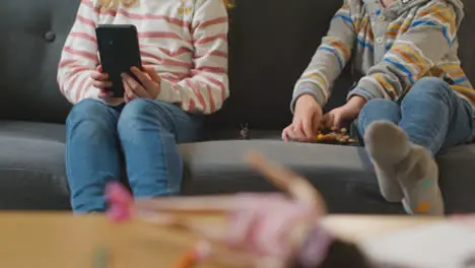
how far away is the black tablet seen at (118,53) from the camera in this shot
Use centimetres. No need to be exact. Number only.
260
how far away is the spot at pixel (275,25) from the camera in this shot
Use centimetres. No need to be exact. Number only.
311
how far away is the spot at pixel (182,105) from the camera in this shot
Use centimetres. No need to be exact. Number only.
276
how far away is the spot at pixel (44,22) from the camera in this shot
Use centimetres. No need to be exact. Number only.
318
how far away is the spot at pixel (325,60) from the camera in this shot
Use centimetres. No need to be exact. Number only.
291
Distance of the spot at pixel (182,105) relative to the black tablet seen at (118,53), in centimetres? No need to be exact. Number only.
26
